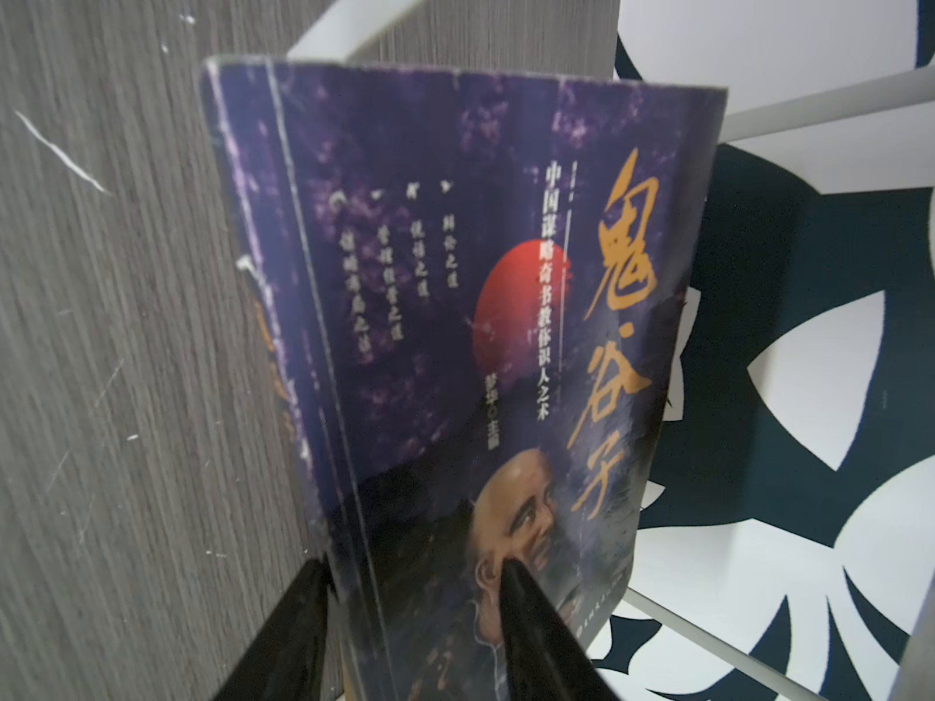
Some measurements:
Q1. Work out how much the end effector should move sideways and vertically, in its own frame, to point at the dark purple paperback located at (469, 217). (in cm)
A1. 0.7 right; 7.6 up

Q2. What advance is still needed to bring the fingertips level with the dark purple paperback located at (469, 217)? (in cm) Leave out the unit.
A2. 1.5

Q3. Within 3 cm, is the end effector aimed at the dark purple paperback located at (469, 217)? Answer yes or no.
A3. No.

